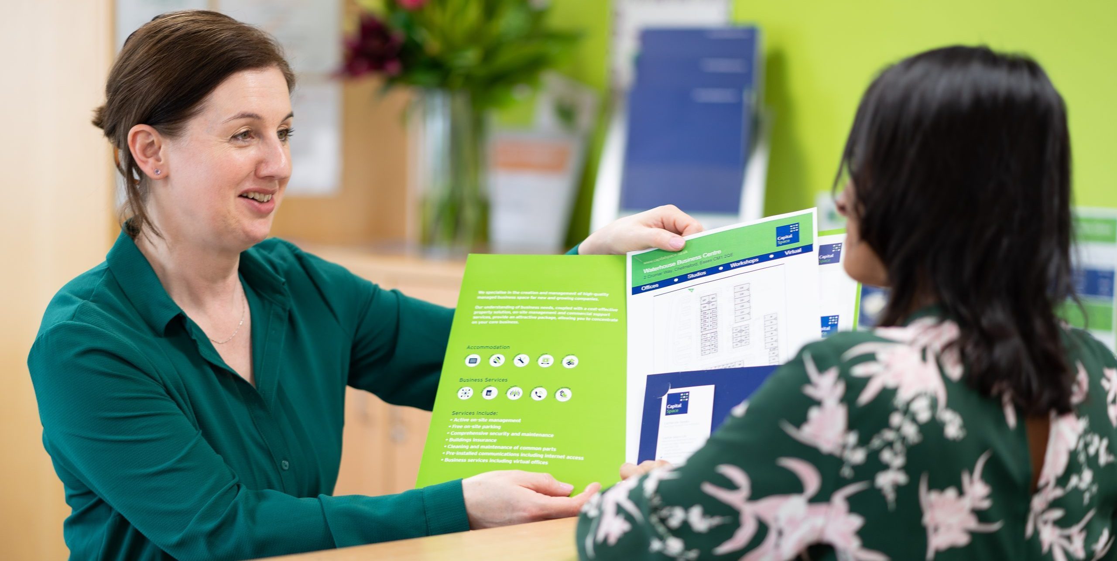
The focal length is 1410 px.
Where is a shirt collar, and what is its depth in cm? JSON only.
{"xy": [159, 296], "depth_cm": 161.2}
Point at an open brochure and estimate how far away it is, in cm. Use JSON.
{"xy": [625, 347], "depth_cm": 159.7}
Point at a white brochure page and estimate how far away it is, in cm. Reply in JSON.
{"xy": [721, 304], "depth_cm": 155.9}
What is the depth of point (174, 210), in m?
1.68
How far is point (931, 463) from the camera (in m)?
1.19
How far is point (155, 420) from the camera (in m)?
1.50
